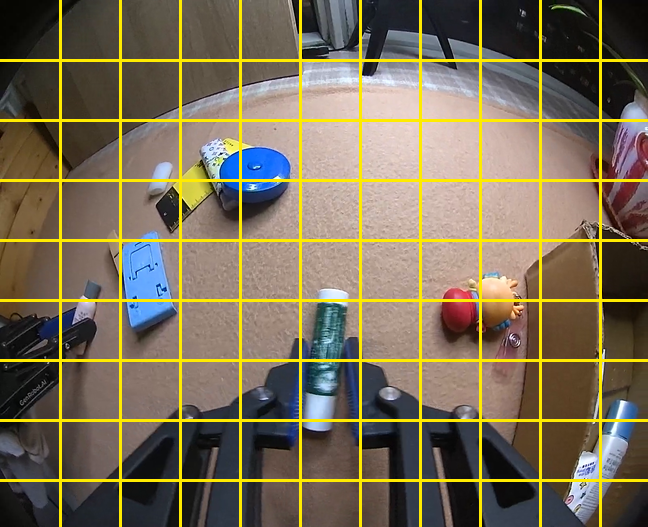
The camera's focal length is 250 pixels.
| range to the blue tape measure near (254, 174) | 14.9 cm |
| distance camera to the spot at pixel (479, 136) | 16.4 cm |
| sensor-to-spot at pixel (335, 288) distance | 13.7 cm |
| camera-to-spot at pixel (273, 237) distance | 15.2 cm |
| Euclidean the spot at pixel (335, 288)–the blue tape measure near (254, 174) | 9.1 cm |
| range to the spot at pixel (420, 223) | 14.4 cm |
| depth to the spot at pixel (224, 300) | 14.3 cm |
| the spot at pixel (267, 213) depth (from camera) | 15.9 cm |
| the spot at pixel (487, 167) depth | 15.3 cm |
